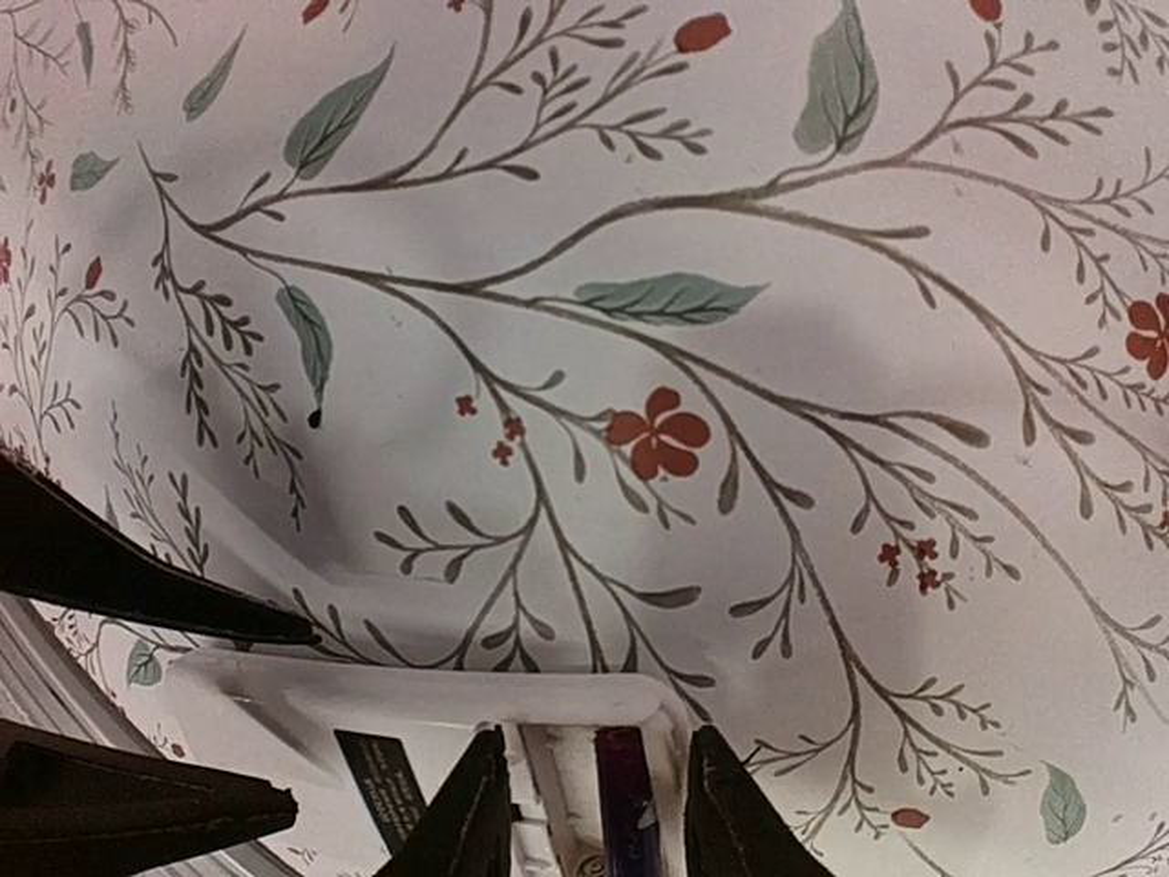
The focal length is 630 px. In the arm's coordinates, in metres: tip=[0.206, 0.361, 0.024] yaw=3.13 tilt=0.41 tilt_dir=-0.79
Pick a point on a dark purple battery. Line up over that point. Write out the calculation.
Dark purple battery: at (631, 830)
Where the gripper would land: (596, 753)
Offset right in the picture ≈ 0.006 m
Offset up in the picture ≈ -0.014 m
Picture right, in the arm's axes = (cos(yaw), sin(yaw)) = (cos(3.13), sin(3.13)) = (-1.000, 0.012)
Picture up, in the arm's axes = (-sin(yaw), cos(yaw)) = (-0.012, -1.000)
Move = offset right * picture right + offset up * picture up = 0.006 * (-1.000, 0.012) + (-0.014) * (-0.012, -1.000) = (-0.006, 0.014) m
New position = tip + move = (0.206, 0.361) + (-0.006, 0.014) = (0.200, 0.375) m
Distance to move = sqrt((-0.006)^2 + 0.014^2) = 0.015 m
Lined up before the move (within 0.02 m)? 0.015 < 0.02, so yes
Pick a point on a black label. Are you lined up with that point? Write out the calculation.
Black label: at (379, 766)
Where the gripper would land: (596, 753)
Offset right in the picture ≈ -0.044 m
Offset up in the picture ≈ -0.014 m
Picture right, in the arm's axes = (cos(yaw), sin(yaw)) = (cos(3.13), sin(3.13)) = (-1.000, 0.012)
Picture up, in the arm's axes = (-sin(yaw), cos(yaw)) = (-0.012, -1.000)
Move = offset right * picture right + offset up * picture up = -0.044 * (-1.000, 0.012) + (-0.014) * (-0.012, -1.000) = (0.044, 0.013) m
New position = tip + move = (0.206, 0.361) + (0.044, 0.013) = (0.250, 0.374) m
Distance to move = sqrt(0.044^2 + 0.013^2) = 0.046 m
Lined up (within 0.02 m)? 0.046 >= 0.02, so no
